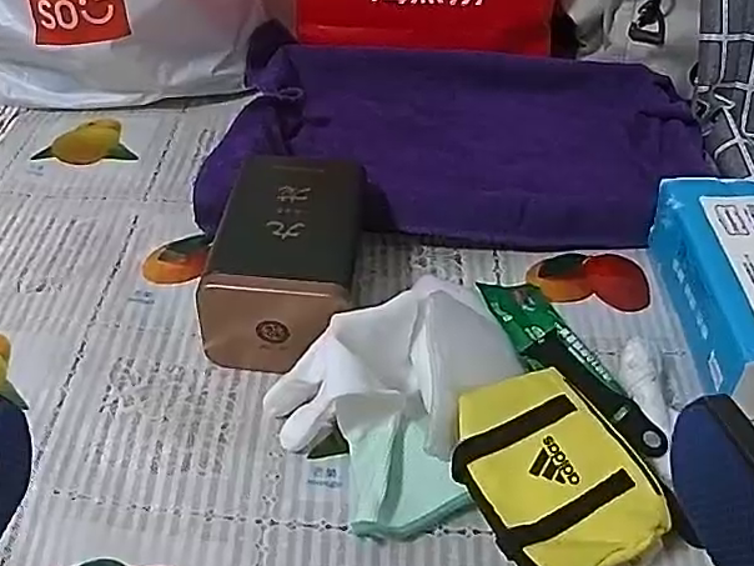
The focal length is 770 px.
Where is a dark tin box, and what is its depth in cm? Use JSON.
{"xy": [281, 251], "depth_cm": 40.5}
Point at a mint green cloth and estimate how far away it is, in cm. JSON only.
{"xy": [400, 471], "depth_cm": 35.0}
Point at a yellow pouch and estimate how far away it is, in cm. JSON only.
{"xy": [562, 479], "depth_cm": 31.0}
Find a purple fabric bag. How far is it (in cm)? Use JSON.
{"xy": [453, 136], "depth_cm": 60.6}
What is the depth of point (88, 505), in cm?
33.8
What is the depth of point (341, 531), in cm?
33.4
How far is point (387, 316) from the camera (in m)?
0.37
